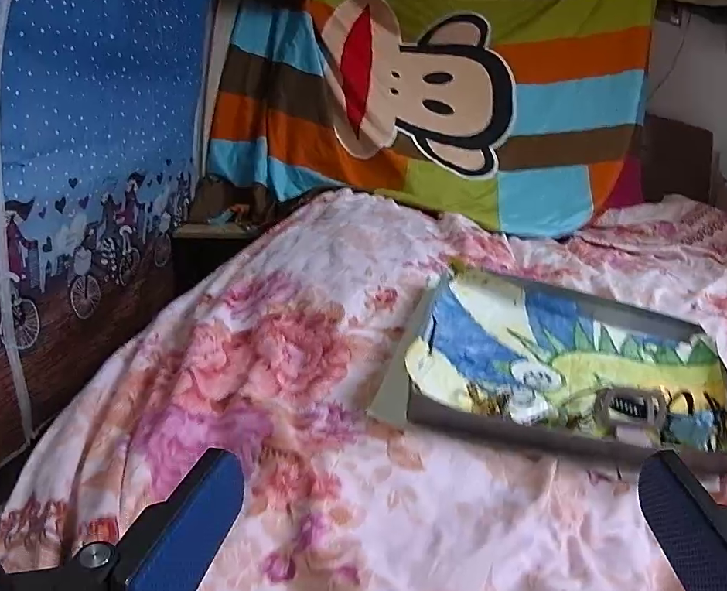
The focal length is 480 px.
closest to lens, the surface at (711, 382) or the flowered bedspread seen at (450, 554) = the flowered bedspread seen at (450, 554)
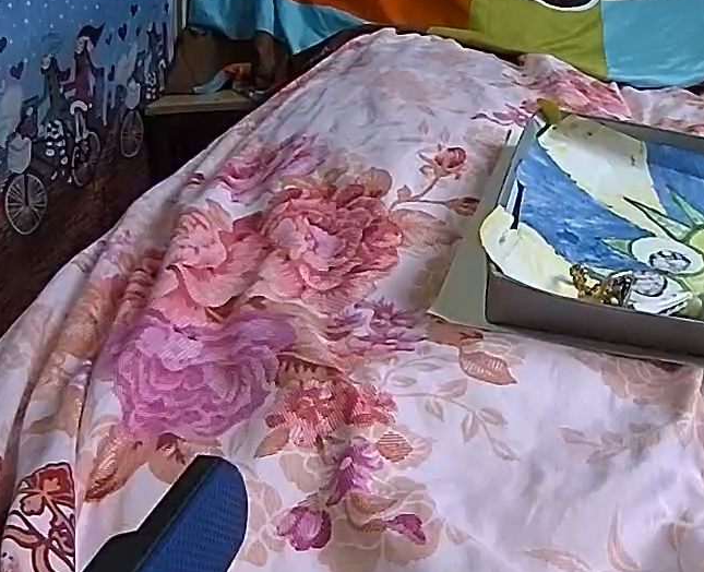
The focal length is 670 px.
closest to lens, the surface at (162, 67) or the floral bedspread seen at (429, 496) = the floral bedspread seen at (429, 496)
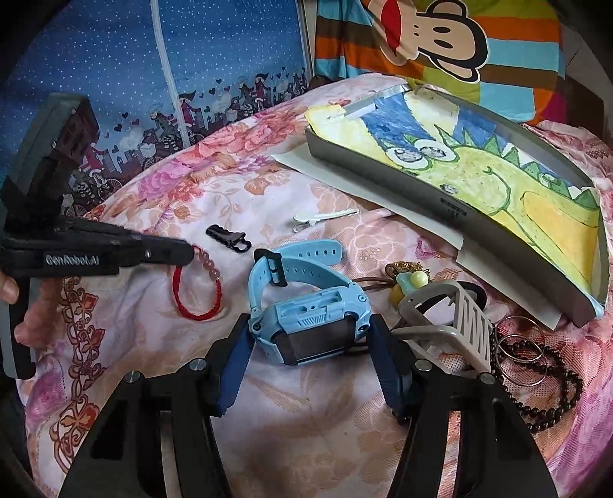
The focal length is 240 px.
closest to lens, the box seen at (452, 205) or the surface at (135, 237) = the surface at (135, 237)
